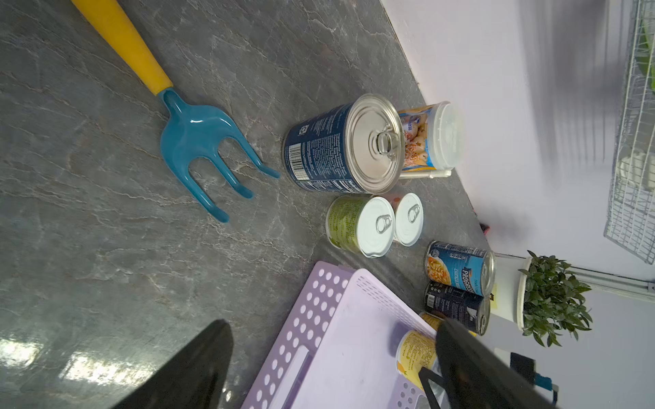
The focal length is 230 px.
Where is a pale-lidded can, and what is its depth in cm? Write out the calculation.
Location: (344, 148)
Edges: (328, 111), (364, 192)
Size in pixels = √((364 - 328)² + (192 - 111)²) = 89 px
True size ≈ 7.8 cm
Depth = focal length × true size / size in pixels = 230 × 7.8 / 89 = 20.2 cm
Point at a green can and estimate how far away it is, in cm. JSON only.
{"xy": [360, 219], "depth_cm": 27.4}
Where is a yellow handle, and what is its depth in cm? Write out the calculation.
Location: (103, 13)
Edges: (114, 49), (136, 30)
Size in pixels = √((136 - 114)² + (49 - 30)²) = 29 px
True size ≈ 2.1 cm
Depth = focal length × true size / size in pixels = 230 × 2.1 / 29 = 16.7 cm
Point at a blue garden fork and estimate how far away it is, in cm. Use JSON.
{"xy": [199, 125], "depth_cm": 20.7}
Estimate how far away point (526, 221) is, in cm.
66.3
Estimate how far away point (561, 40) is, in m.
0.339
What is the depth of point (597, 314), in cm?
65.6
